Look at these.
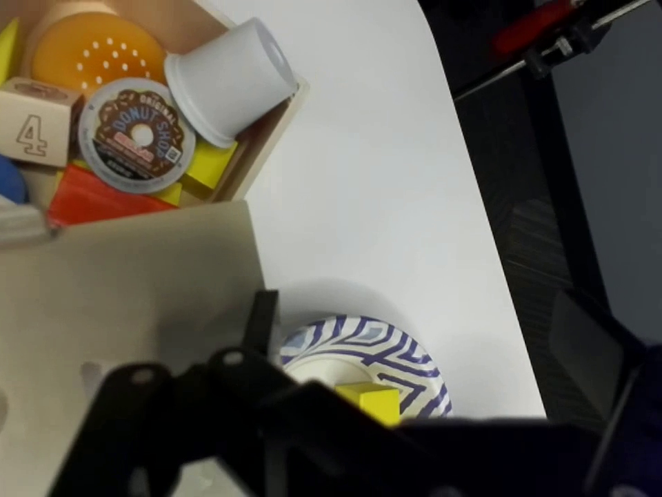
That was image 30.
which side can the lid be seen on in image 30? left
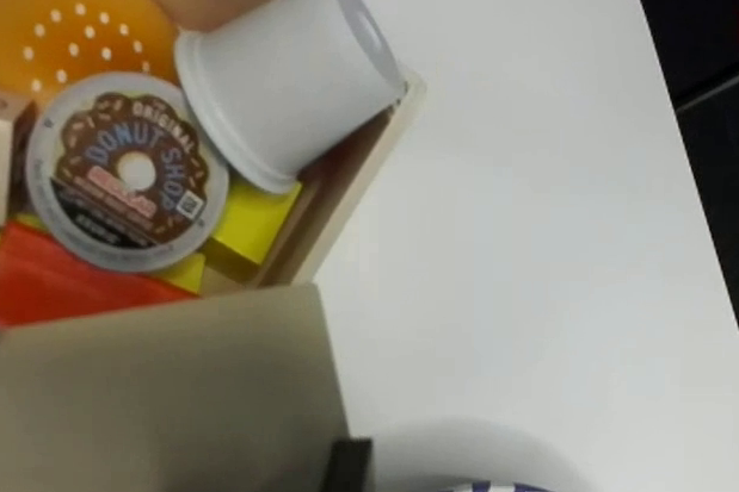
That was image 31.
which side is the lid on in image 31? left
